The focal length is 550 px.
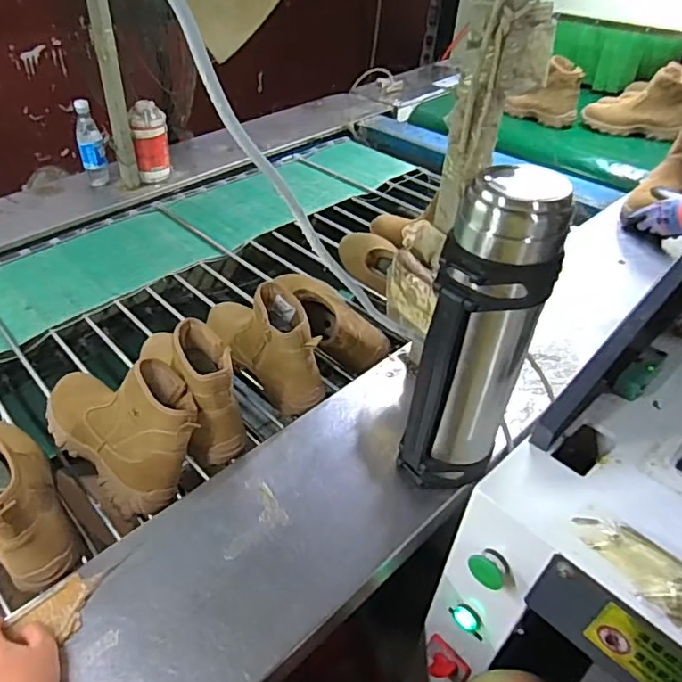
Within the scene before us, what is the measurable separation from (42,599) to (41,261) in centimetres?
80.0

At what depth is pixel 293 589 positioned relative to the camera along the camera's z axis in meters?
0.633

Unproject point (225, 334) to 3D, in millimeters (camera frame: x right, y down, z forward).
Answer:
(-204, -9, 928)

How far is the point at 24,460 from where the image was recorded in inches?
26.28

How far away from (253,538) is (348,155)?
1.279 metres

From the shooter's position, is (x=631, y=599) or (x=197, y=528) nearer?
(x=631, y=599)

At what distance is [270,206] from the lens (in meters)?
1.351

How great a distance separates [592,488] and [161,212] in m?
1.124

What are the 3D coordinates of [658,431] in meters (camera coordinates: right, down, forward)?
(0.343, 0.102, 0.657)

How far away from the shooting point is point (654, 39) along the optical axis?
1.839 metres

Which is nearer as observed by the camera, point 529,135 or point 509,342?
point 509,342

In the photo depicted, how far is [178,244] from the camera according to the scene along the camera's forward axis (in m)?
1.244

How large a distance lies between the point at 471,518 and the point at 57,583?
1.587 ft

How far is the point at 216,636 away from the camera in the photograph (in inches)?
22.82

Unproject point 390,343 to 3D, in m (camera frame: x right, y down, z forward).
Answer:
(0.074, 0.006, 0.943)

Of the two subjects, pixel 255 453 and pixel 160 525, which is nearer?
pixel 160 525

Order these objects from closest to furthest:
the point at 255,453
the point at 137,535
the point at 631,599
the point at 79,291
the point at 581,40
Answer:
the point at 631,599, the point at 137,535, the point at 255,453, the point at 79,291, the point at 581,40

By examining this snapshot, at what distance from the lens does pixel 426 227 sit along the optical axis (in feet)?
2.563

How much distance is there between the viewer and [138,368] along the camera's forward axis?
0.700 meters

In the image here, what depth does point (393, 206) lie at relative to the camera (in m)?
1.495

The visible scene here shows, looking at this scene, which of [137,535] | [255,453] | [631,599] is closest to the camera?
[631,599]

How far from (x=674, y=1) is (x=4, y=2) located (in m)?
2.328

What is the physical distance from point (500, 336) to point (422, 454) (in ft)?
0.632
